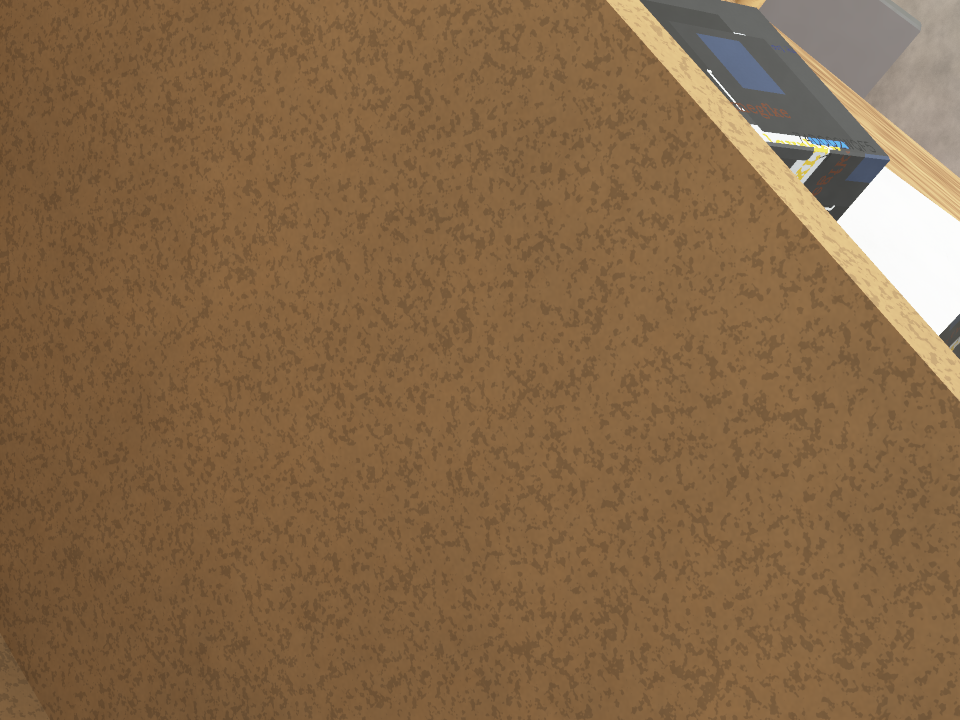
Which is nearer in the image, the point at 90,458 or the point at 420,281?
the point at 420,281

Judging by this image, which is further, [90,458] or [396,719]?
[90,458]

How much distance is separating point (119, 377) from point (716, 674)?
123 millimetres

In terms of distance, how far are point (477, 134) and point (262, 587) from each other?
0.270ft

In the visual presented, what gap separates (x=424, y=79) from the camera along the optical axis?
0.283 metres

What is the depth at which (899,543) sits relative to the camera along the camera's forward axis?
23.8 centimetres

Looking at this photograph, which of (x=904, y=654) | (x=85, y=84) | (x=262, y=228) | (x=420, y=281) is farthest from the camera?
(x=85, y=84)

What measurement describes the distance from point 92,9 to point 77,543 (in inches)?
3.56

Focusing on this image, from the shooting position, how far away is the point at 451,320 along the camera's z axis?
0.282 metres

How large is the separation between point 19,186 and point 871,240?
1.502ft

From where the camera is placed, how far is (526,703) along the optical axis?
277 mm

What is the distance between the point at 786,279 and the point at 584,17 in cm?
4.7

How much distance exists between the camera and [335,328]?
297mm

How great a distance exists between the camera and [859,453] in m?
0.241

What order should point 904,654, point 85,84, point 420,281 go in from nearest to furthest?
point 904,654 < point 420,281 < point 85,84

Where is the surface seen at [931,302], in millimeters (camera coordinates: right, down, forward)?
(167, -21, 731)

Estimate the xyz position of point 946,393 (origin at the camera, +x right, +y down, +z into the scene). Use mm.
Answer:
(55, 4, 233)

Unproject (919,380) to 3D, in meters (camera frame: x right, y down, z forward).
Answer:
(0.052, 0.002, 0.236)

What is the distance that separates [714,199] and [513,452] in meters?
0.048

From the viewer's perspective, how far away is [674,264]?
0.844ft

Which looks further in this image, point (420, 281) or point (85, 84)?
point (85, 84)

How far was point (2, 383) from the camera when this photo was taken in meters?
0.350

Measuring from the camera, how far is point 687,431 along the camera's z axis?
0.257 metres
